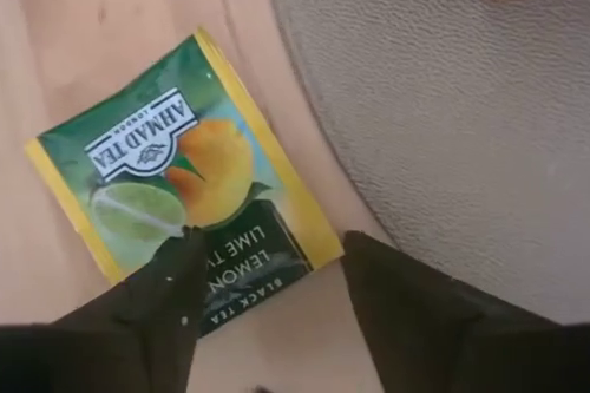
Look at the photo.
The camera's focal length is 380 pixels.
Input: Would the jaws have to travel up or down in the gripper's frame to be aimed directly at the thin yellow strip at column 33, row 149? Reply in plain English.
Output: For pointing at the thin yellow strip at column 33, row 149, the required vertical shift in the gripper's frame is up.
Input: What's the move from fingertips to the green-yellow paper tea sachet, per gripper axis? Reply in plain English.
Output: To land the fingertips on the green-yellow paper tea sachet, translate the gripper 3.3 cm left, 2.2 cm up and 1.0 cm forward.
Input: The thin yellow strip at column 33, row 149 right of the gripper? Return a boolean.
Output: false
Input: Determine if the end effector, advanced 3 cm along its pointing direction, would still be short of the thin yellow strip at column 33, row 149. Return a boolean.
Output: false
